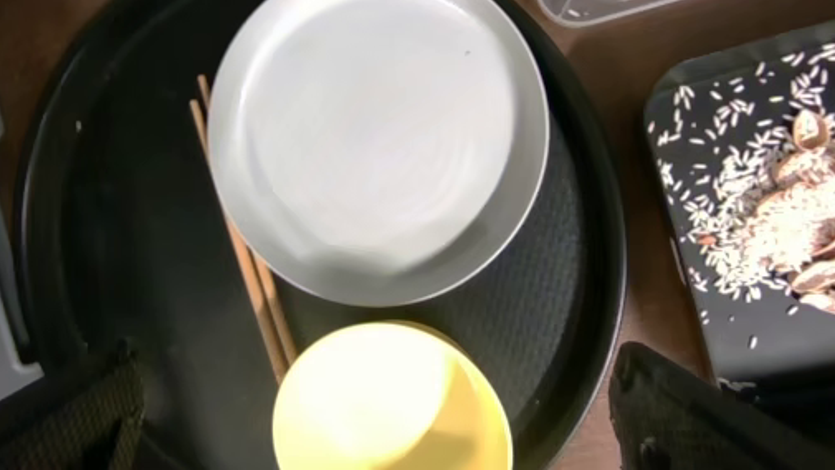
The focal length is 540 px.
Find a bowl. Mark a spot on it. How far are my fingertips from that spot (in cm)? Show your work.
Where the fingertips would meet: pixel (372, 368), depth ≈ 9.5 cm
Bowl: pixel (387, 402), depth ≈ 30.3 cm
Ahead = object depth - fingertip depth = 30.3 - 9.5 = 20.8 cm
Right of the fingertips ≈ 0.8 cm
Down from the fingertips ≈ 9.7 cm
Distance = √(ahead² + right² + down²) = √(20.8² + 0.8² + 9.7²) = 23.0 cm
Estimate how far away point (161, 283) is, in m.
0.338
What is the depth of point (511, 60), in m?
0.283
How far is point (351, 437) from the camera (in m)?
0.303
